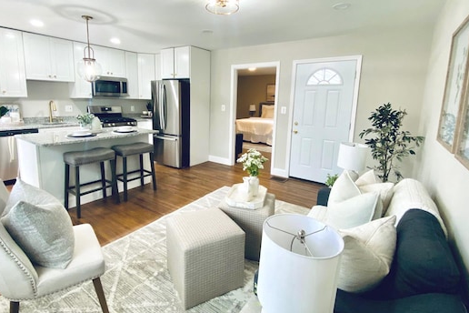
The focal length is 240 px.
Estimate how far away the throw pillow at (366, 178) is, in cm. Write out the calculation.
Edge pixels: (355, 183), (377, 176)
Real size ≈ 20.1 cm
Size in pixels = √((377 - 355)² + (183 - 176)²) = 23 px
Depth = focal length × real size / size in pixels = 240 × 20.1 / 23 = 209.7 cm
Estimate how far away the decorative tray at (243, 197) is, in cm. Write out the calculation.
Edge pixels: (225, 197), (264, 201)
Real size ≈ 35.4 cm
Size in pixels = √((264 - 225)² + (201 - 197)²) = 39 px
Depth = focal length × real size / size in pixels = 240 × 35.4 / 39 = 217.8 cm
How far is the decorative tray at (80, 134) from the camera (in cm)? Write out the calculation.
Edge pixels: (67, 134), (97, 133)
Real size ≈ 37.2 cm
Size in pixels = √((97 - 67)² + (134 - 133)²) = 30 px
Depth = focal length × real size / size in pixels = 240 × 37.2 / 30 = 297.6 cm
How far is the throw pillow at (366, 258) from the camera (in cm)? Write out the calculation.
Edge pixels: (366, 223), (366, 289)
Real size ≈ 27.7 cm
Size in pixels = 289 - 223 = 66 px
Depth = focal length × real size / size in pixels = 240 × 27.7 / 66 = 100.7 cm
